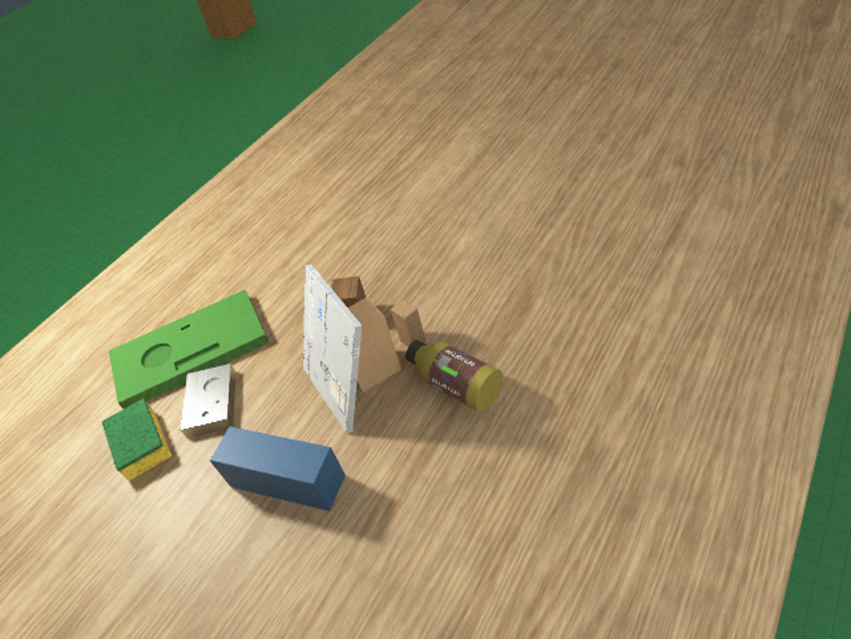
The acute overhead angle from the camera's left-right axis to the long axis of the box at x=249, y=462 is 18°.
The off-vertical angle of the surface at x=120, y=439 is 90°.
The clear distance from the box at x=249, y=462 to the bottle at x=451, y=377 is 0.146 m.
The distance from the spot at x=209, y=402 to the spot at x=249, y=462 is 0.162 m.
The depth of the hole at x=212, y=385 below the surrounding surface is 0.003 m.
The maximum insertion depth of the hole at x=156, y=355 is 0.006 m.
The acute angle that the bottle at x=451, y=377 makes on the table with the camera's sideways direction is 39°.
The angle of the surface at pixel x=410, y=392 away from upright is 90°.
